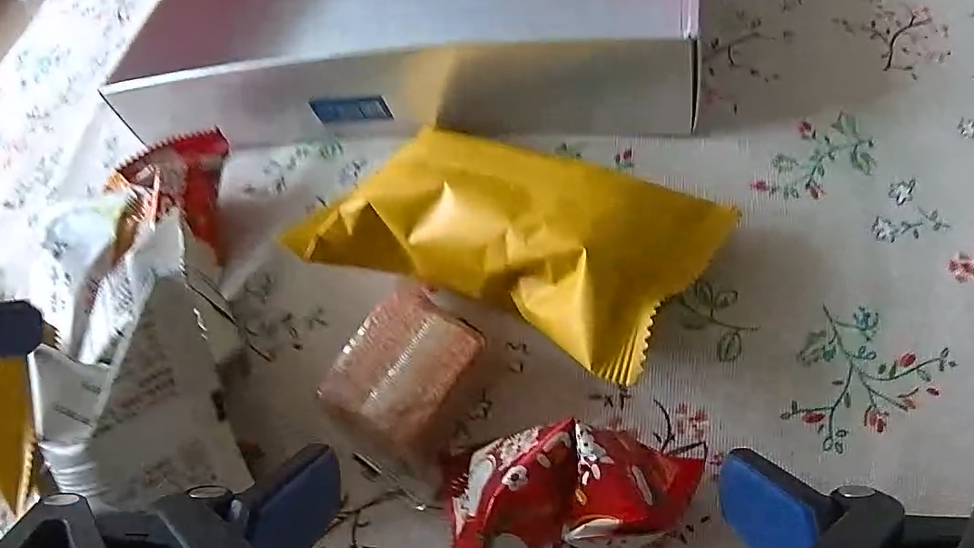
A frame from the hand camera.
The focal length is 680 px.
Query: what is distance between the brown wafer block at (x=399, y=370) and the empty box at (x=442, y=99)
Result: 0.101 m
Query: what is distance between the crumpled red packet at (x=568, y=492) and the yellow bag at (x=525, y=234)
Result: 0.065 m
Query: For a 0.1 m opening, is the brown wafer block narrow enough?
Result: yes
Query: Looking at this photo, is the crumpled red packet or the empty box farther from where the picture was taken?
Result: the empty box
